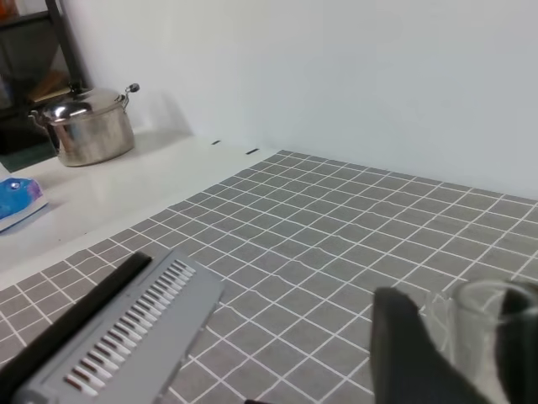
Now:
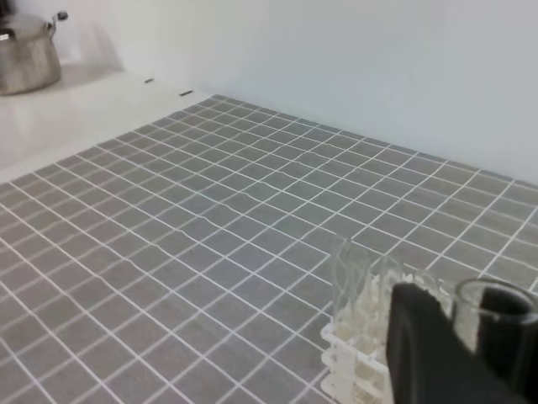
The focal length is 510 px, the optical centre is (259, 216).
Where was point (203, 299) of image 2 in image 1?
[283, 364]
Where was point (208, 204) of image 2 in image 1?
[281, 262]
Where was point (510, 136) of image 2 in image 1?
out of view
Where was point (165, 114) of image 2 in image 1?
[232, 172]
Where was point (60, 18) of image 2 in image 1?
[132, 89]
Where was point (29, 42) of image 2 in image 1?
[104, 114]
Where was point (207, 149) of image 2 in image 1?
[276, 205]
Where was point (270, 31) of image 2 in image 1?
[333, 84]
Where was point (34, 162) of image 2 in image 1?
[111, 227]
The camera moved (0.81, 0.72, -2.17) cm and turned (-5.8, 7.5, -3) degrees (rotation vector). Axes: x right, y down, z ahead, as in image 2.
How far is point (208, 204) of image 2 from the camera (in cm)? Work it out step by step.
In image 1: (281, 262)
Lens distortion: small
Corrected for the turn = (281, 262) rotated by (5.8, -7.5, 3) degrees = (213, 210)
Parallax in y = 210 − 204 = 6 px, too small to triangulate
Depth ≈ 69.1 cm
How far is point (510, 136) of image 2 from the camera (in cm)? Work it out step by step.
In image 1: out of view, so can't triangulate
Depth ≈ 67.6 cm
